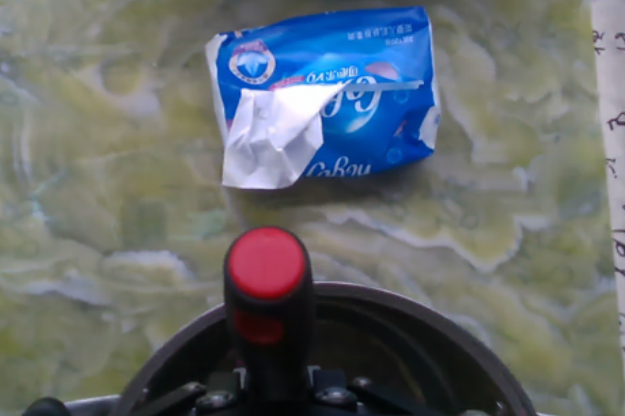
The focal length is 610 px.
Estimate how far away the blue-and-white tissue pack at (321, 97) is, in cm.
39.0
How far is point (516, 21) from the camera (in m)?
0.438
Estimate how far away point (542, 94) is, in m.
0.439
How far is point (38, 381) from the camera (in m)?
0.431
